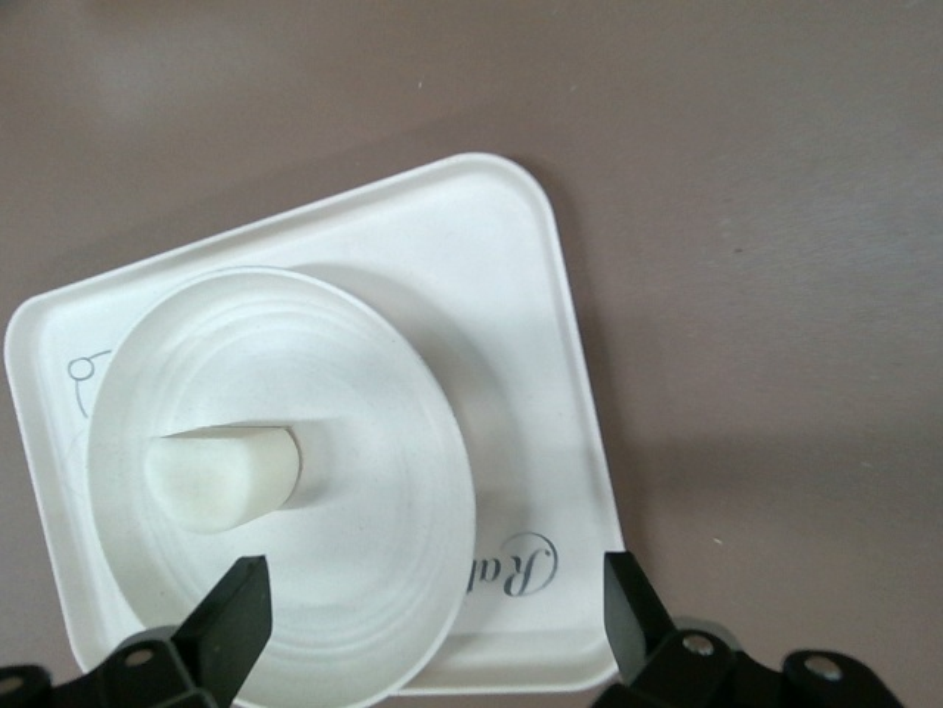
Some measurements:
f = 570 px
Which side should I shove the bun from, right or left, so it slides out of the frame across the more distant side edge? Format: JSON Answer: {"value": "left"}
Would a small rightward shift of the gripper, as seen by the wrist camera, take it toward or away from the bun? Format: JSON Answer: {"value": "away from"}
